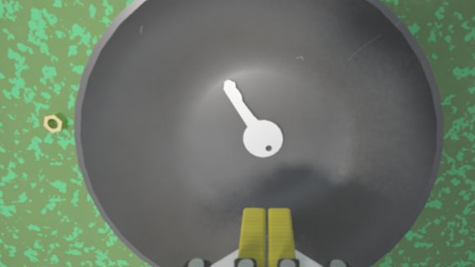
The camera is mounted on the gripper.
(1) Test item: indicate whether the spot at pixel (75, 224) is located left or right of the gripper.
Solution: Left.
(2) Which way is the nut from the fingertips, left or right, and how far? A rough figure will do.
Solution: Left: 124 mm.
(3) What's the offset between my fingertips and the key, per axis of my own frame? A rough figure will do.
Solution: Left: 6 mm, up: 24 mm, forward: 52 mm.
